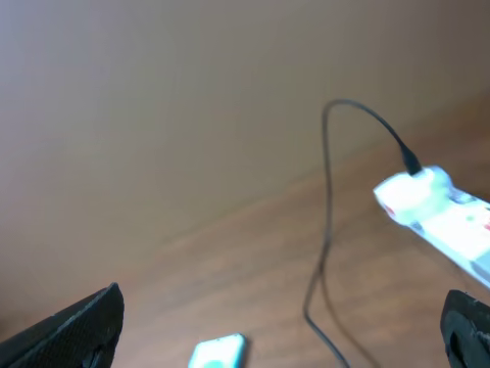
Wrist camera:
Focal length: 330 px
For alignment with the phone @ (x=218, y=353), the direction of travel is left.
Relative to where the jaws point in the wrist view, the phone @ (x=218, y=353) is 244 millimeters down.
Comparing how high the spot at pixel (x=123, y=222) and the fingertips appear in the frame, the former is higher.
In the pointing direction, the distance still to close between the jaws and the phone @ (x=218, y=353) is 176 millimeters.
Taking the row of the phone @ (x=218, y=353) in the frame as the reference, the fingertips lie above it.
